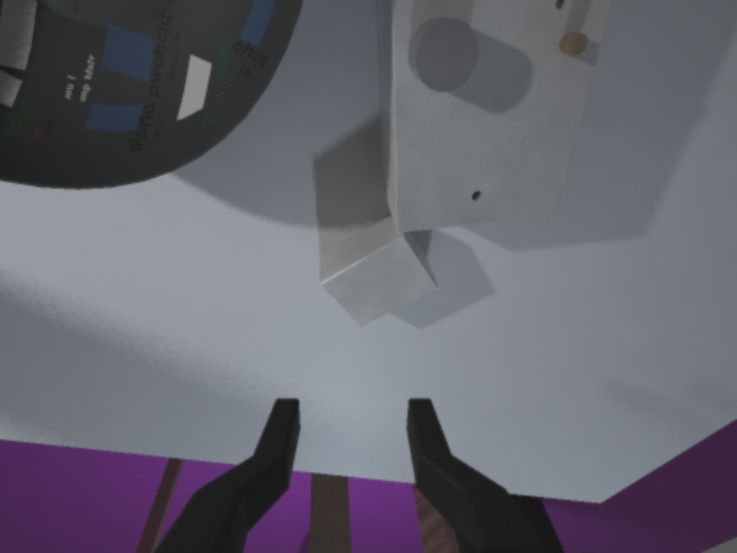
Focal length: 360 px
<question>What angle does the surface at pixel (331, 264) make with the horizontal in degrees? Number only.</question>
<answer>90</answer>
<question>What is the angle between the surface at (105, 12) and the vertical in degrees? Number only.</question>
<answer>90</answer>
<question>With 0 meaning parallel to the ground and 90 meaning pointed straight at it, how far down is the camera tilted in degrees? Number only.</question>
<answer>53</answer>
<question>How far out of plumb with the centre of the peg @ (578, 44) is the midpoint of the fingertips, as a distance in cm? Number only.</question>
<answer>16</answer>
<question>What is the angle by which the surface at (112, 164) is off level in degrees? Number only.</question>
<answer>78</answer>
